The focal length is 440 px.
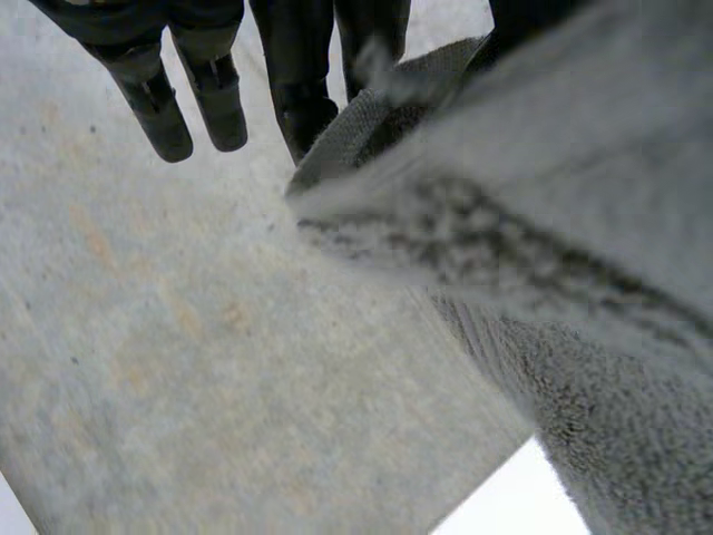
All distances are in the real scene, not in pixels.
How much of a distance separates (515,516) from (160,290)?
54.6 cm

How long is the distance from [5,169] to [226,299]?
342 mm

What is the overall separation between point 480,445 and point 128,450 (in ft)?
1.60

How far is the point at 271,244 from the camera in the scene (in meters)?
0.65

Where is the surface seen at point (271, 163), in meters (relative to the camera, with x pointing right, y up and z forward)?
(-0.133, 0.166, 0.671)

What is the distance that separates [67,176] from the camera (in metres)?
0.60

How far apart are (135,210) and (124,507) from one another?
388mm

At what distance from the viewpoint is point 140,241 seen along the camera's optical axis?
605 mm

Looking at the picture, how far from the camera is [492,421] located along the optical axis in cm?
66.6

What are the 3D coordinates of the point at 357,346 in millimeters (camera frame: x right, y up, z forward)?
(-1, -110, 643)

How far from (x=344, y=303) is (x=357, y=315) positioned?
26 mm

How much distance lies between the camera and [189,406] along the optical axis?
0.58 m

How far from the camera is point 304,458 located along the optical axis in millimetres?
595

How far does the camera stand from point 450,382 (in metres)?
0.66

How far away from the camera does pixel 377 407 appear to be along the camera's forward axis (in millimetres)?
631

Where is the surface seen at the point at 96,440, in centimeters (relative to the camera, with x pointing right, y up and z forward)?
(-32.9, -21.4, 54.5)

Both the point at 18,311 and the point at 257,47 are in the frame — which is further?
the point at 257,47

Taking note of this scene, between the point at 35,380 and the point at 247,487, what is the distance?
0.988 feet

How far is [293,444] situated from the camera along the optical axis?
596mm
